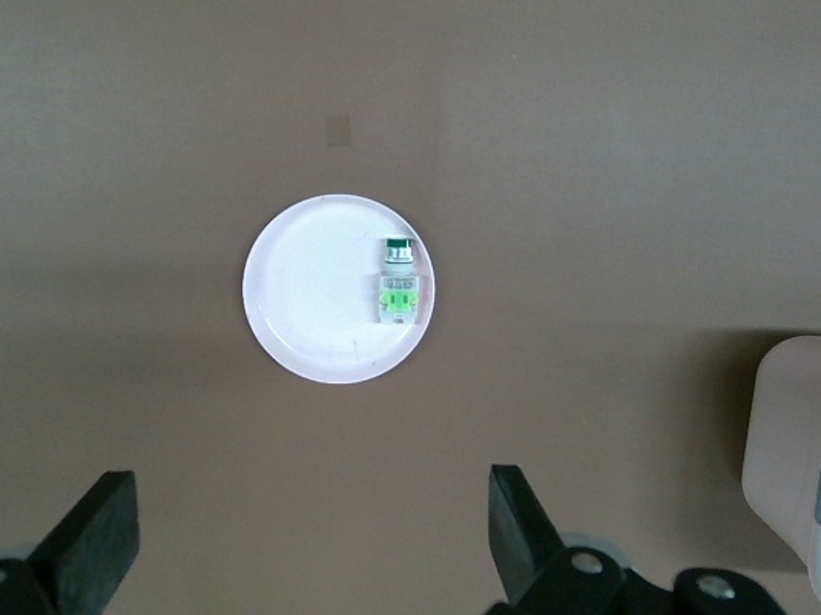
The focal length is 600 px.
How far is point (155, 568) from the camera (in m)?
0.616
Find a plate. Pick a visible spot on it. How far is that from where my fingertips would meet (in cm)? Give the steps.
Where the fingertips would meet: at (317, 479), depth: about 16.4 cm
Plate: at (313, 264), depth: about 58.3 cm
Forward = object depth - fingertip depth = 58.3 - 16.4 = 41.9 cm
Right of the fingertips: about -3.0 cm
Down from the fingertips: about -5.3 cm
Distance = sqrt(forward^2 + right^2 + down^2) = sqrt(41.9^2 + (-3.0)^2 + (-5.3)^2) = 42.3 cm
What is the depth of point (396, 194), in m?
0.578
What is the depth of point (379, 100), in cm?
56.8
